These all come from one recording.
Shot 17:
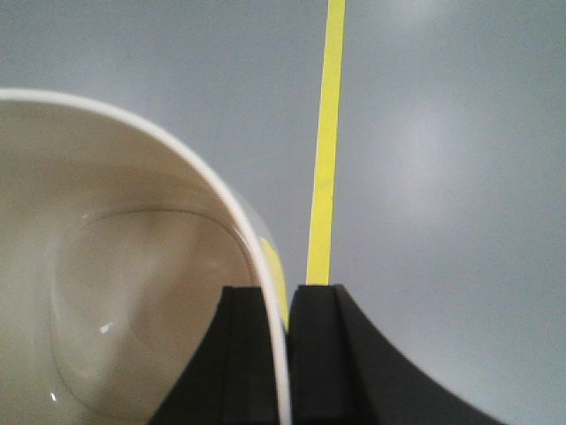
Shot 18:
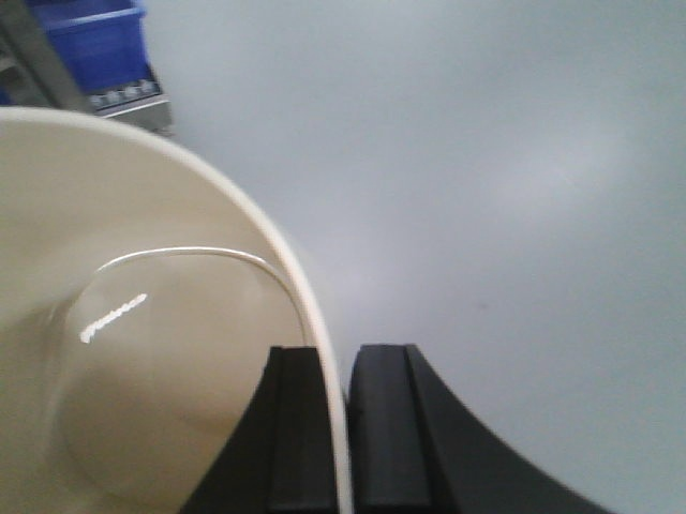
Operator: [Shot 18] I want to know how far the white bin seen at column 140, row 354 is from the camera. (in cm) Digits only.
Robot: 23
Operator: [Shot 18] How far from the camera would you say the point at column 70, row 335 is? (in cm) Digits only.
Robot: 22
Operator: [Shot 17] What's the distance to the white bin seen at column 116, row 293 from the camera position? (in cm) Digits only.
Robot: 20
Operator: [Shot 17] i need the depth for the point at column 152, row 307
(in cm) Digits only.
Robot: 20
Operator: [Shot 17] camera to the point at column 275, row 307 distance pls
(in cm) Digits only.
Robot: 10
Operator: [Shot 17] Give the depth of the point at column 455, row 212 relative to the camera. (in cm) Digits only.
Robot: 114
